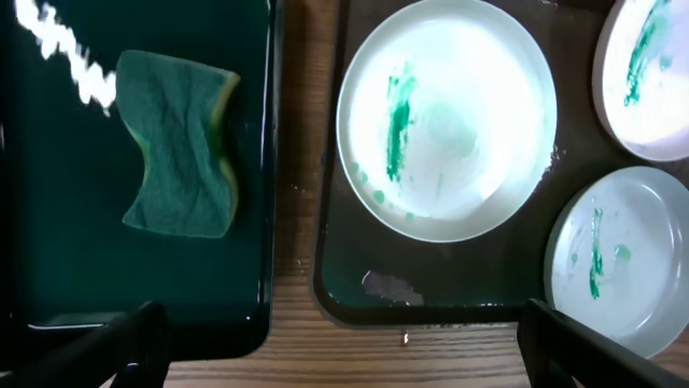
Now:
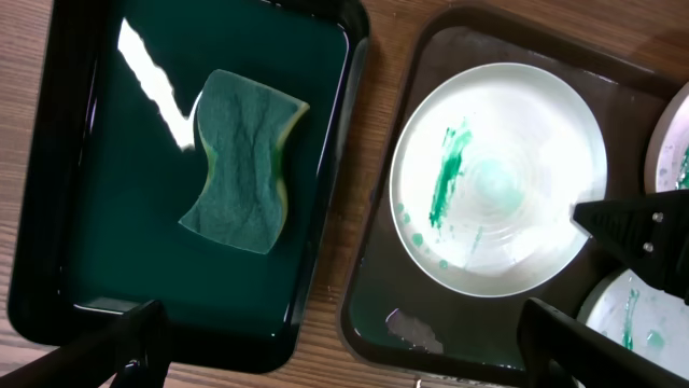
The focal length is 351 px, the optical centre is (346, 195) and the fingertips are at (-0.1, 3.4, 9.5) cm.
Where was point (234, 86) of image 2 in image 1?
[149, 66]
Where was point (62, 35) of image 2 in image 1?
out of view
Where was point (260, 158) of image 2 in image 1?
[195, 138]
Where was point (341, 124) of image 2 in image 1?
[275, 90]
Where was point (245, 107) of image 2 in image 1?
[167, 86]
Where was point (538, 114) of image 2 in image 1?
[481, 48]
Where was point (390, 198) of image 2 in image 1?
[341, 159]
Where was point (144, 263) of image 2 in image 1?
[98, 269]
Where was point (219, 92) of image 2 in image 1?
[133, 75]
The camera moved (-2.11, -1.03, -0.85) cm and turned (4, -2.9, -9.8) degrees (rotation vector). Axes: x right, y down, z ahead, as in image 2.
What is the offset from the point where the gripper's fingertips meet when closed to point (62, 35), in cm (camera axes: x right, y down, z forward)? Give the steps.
Same point in image 1: out of view, so can't triangulate
Estimated depth ≈ 21.6 cm
Right of the camera ≈ -17.7 cm
Down from the camera ≈ -10.0 cm
Offset = (right, down, depth) - fingertips = (-17.7, -10.0, 21.6) - (-0.1, 3.4, 9.5) = (-17.6, -13.4, 12.1) cm
Between the fingers? no
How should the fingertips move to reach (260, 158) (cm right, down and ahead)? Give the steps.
Same point in image 1: (195, 138)
Lens distortion: small
With the camera's turn undone = (195, 138) rotated by (-4, 2.9, 9.8) degrees = (226, 141)
Disparity in x = 226 - 260 = -34 px
Pixels from centre = 226 - 346 = -120 px
Depth = (focal length * move right - pixels from centre * move ahead) / disparity = (351 * (-2.11) - (-120) * (-0.85)) / (-34) = (-740.61 - 102) / (-34) = -842.61 / (-34) = 24.8 cm
Right of the camera = (x - centre x) * depth / focal length = (260 - 346) * 24.8 / 351 = -6.1 cm
Down from the camera = (y - centre y) * depth / focal length = (158 - 195) * 24.8 / 351 = -2.6 cm
Offset = (right, down, depth) - fingertips = (-6.1, -2.6, 24.8) - (-0.1, 3.4, 9.5) = (-6.0, -6.0, 15.3) cm
Between the fingers? no
